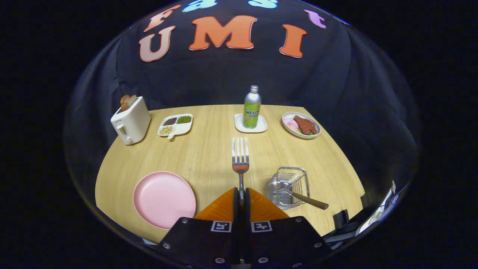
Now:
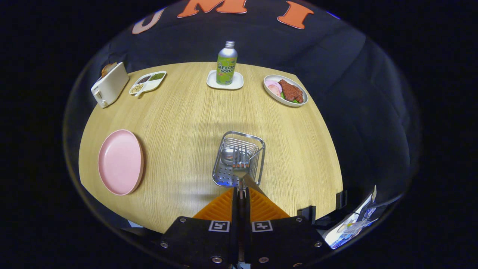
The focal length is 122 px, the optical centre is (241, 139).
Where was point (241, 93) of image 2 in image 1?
[267, 134]
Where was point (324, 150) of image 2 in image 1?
[342, 167]
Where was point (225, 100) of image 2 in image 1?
[256, 142]
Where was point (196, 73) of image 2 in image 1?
[222, 117]
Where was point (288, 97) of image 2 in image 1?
[305, 131]
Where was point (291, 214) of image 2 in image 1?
[329, 222]
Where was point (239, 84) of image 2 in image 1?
[264, 126]
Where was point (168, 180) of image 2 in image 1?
hidden
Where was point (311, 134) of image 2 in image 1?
[329, 157]
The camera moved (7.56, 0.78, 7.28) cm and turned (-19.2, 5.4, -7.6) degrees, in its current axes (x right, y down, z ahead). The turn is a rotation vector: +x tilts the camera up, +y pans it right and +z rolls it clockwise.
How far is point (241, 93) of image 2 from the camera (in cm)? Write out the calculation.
In image 1: (267, 134)
Lens distortion: too large to triangulate
Depth: about 40.6 cm
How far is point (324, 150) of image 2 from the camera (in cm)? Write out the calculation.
In image 1: (342, 167)
Lens distortion: too large to triangulate
Depth: about 35.6 cm
